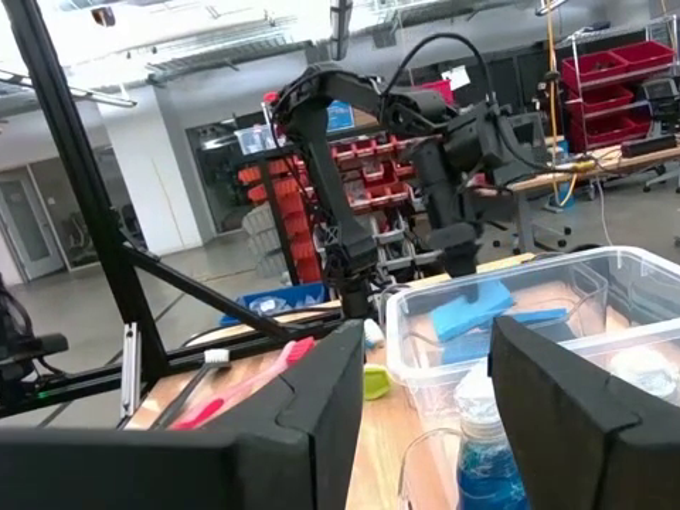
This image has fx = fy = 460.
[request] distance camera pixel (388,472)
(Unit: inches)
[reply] About 17.5 in from the camera.
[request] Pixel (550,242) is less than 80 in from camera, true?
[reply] no
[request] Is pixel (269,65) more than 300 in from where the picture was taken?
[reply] no
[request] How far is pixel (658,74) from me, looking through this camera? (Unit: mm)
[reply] Roughly 3383 mm.
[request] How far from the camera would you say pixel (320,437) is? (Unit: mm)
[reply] It's about 63 mm away.
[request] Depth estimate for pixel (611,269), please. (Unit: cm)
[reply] I'd estimate 45.3 cm.
